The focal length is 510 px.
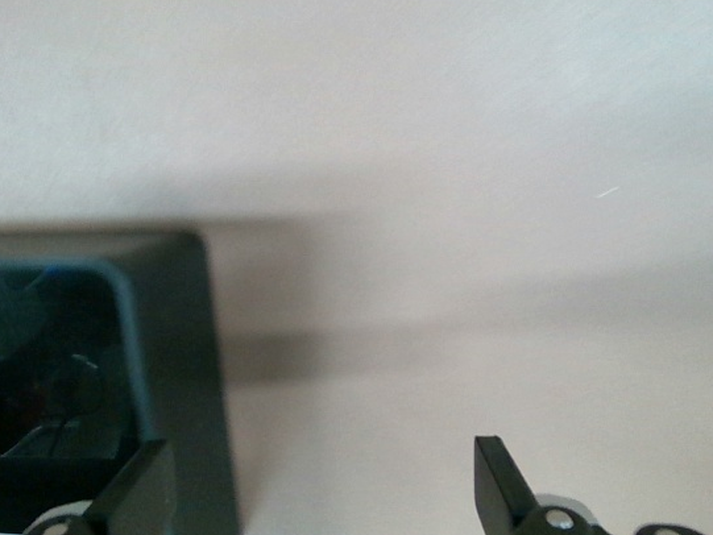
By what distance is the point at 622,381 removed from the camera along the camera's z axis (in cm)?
28.8

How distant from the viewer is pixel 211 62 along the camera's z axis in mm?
265

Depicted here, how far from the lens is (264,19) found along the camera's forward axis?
10.07 inches

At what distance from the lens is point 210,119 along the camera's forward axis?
0.272 meters

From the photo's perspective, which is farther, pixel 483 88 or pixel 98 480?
pixel 98 480

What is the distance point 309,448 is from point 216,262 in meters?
0.131

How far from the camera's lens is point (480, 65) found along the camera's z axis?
0.250 metres

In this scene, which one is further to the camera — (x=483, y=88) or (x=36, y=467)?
(x=36, y=467)

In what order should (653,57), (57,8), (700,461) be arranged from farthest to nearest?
1. (700,461)
2. (57,8)
3. (653,57)

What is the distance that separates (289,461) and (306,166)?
18.7 centimetres

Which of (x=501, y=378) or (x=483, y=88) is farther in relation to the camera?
(x=501, y=378)

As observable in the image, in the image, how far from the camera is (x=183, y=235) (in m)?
0.278

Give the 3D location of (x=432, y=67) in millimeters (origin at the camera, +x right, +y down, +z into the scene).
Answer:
(38, -100, 253)

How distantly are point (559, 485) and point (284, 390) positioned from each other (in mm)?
178

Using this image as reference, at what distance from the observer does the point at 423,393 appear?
0.304m

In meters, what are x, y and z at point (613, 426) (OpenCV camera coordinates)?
(0.150, 0.093, 0.296)

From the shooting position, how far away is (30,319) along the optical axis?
0.295m

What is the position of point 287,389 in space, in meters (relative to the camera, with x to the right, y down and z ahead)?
(-0.042, 0.074, 0.313)

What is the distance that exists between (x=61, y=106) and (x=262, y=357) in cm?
17.9

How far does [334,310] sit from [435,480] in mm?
127

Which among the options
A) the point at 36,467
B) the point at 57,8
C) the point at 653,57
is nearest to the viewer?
the point at 653,57

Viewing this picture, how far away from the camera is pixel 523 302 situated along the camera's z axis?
282 millimetres

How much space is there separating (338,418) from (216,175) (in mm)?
161
